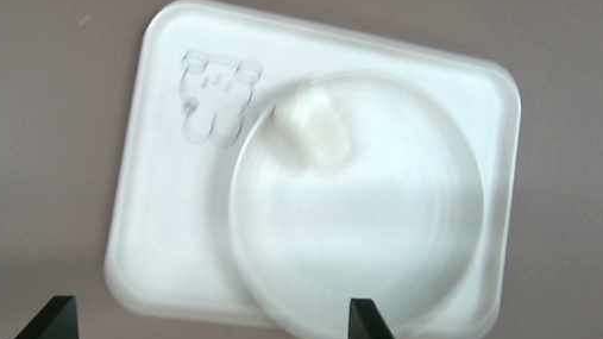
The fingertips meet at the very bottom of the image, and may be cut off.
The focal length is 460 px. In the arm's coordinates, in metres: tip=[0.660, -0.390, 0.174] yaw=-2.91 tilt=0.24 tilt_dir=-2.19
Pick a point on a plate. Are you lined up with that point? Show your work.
Plate: at (370, 231)
Where the gripper would land: (185, 254)
Error right in the picture ≈ 0.143 m
Error up in the picture ≈ 0.011 m
Picture right, in the arm's axes = (cos(yaw), sin(yaw)) = (cos(-2.91), sin(-2.91)) = (-0.973, -0.230)
Picture up, in the arm's axes = (-sin(yaw), cos(yaw)) = (0.230, -0.973)
Move = error right × picture right + error up × picture up = 0.143 × (-0.973, -0.230) + 0.011 × (0.230, -0.973) = (-0.137, -0.044) m
Goal = tip + move = (0.660, -0.390) + (-0.137, -0.044) = (0.523, -0.434) m
Length of the move = √((-0.137)² + (-0.044)²) = 0.144 m
Lined up (within 0.02 m)? 0.144 ≥ 0.02, so no
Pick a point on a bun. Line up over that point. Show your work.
Bun: at (312, 126)
Where the gripper would land: (185, 254)
Error right in the picture ≈ 0.080 m
Error up in the picture ≈ 0.087 m
Picture right, in the arm's axes = (cos(yaw), sin(yaw)) = (cos(-2.91), sin(-2.91)) = (-0.973, -0.230)
Picture up, in the arm's axes = (-sin(yaw), cos(yaw)) = (0.230, -0.973)
Move = error right × picture right + error up × picture up = 0.080 × (-0.973, -0.230) + 0.087 × (0.230, -0.973) = (-0.058, -0.103) m
Goal = tip + move = (0.660, -0.390) + (-0.058, -0.103) = (0.602, -0.493) m
Length of the move = √((-0.058)² + (-0.103)²) = 0.118 m
Lined up to begin with (within 0.02 m)? 0.118 ≥ 0.02, so no
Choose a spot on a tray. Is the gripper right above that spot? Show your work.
Tray: at (170, 218)
Where the gripper would land: (185, 254)
Error right in the picture ≈ -0.010 m
Error up in the picture ≈ 0.026 m
Picture right, in the arm's axes = (cos(yaw), sin(yaw)) = (cos(-2.91), sin(-2.91)) = (-0.973, -0.230)
Picture up, in the arm's axes = (-sin(yaw), cos(yaw)) = (0.230, -0.973)
Move = error right × picture right + error up × picture up = -0.010 × (-0.973, -0.230) + 0.026 × (0.230, -0.973) = (0.016, -0.023) m
Goal = tip + move = (0.660, -0.390) + (0.016, -0.023) = (0.676, -0.413) m
Length of the move = √(0.016² + (-0.023)²) = 0.028 m
Lined up (within 0.02 m)? 0.028 ≥ 0.02, so no
